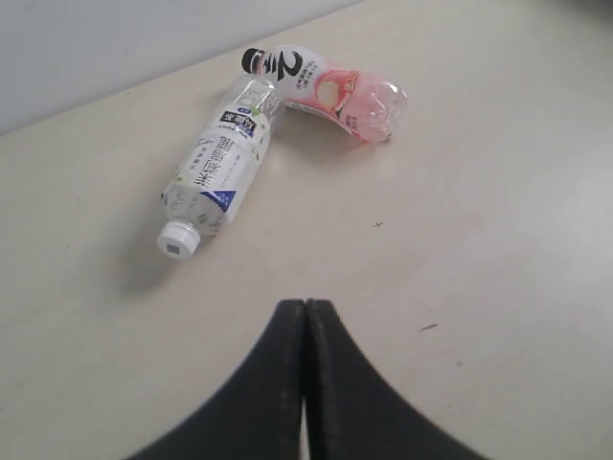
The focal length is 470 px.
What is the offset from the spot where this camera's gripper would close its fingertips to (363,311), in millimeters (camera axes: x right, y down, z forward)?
(43, 47, 241)

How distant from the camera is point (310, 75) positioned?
19.56 inches

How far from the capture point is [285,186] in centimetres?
46.6

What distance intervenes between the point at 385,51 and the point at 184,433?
0.633 m

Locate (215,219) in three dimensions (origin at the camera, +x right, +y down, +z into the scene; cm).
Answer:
(-7.5, 0.9, 39.4)

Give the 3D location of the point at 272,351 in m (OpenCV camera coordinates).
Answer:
(-0.006, 0.027, 0.089)

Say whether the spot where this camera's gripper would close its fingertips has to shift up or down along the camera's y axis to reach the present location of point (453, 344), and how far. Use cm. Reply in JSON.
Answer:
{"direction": "down", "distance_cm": 6.4}

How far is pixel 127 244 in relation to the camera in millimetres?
431

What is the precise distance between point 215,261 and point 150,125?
0.237 meters

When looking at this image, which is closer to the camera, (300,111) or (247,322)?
(247,322)

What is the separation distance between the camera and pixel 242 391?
2.98 inches

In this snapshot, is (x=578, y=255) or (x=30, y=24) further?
(x=30, y=24)

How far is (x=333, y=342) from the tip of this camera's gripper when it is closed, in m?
0.028

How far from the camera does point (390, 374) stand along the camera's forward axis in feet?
1.066

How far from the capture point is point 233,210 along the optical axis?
40.7cm

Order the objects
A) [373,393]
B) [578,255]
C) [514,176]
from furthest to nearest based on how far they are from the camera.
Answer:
[514,176]
[578,255]
[373,393]

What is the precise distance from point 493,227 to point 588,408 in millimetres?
154

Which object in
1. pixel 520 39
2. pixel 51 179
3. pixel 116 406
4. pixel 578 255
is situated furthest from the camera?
pixel 520 39

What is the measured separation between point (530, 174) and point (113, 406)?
401 millimetres

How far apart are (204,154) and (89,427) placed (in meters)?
0.221

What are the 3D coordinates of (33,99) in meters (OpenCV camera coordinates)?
(-0.323, -0.131, 0.568)

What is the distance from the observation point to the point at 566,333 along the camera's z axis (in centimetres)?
33.6

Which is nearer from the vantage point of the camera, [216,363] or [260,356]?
[260,356]

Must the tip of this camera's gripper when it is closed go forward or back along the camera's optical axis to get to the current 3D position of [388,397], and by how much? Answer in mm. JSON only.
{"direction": "back", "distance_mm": 44}

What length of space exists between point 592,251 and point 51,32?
58.6 cm

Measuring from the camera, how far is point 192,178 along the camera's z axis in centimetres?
38.9

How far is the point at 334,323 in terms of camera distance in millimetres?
101
